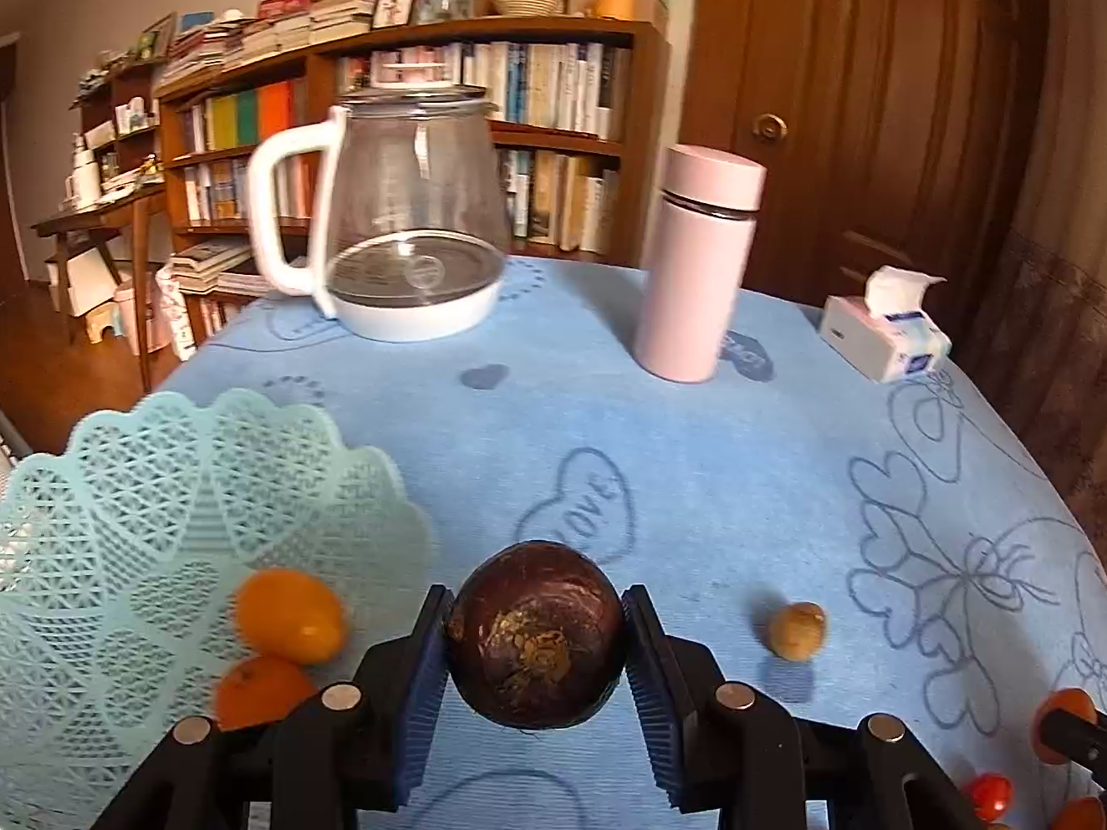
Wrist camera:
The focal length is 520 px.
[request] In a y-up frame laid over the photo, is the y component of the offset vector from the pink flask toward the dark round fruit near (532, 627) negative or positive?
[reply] negative
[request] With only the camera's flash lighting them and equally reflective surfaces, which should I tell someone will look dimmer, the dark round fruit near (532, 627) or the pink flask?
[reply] the pink flask
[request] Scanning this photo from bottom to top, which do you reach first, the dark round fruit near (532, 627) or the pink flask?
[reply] the dark round fruit
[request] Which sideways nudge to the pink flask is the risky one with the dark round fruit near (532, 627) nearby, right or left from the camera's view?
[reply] left
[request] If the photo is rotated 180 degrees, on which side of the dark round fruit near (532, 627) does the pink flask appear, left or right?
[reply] left
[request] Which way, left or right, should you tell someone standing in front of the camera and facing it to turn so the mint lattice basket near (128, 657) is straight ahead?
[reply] right
